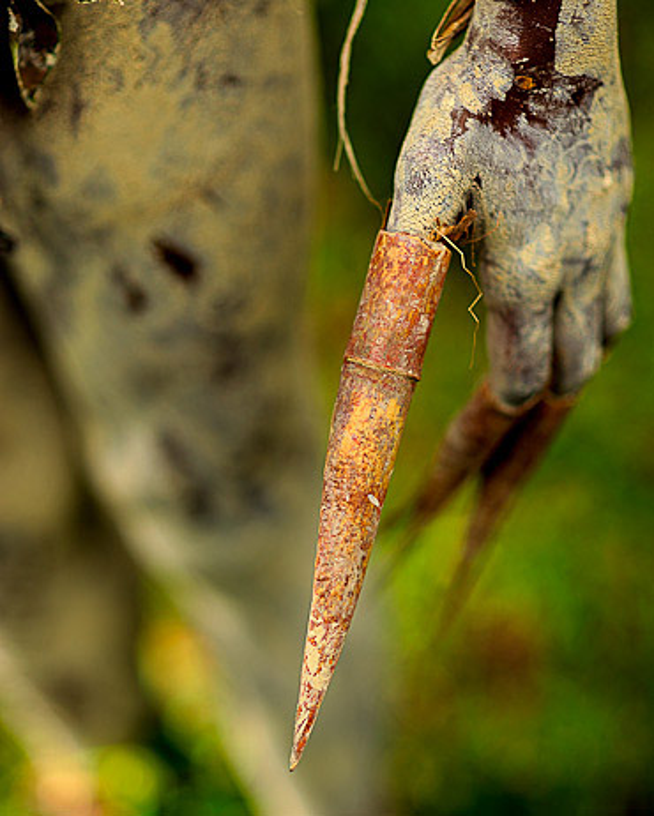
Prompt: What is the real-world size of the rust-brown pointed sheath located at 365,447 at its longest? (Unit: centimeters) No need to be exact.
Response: About 20 centimeters.

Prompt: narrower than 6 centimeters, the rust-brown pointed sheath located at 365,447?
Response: Yep.

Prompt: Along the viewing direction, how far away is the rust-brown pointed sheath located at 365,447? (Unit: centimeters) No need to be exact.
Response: About 51 centimeters.

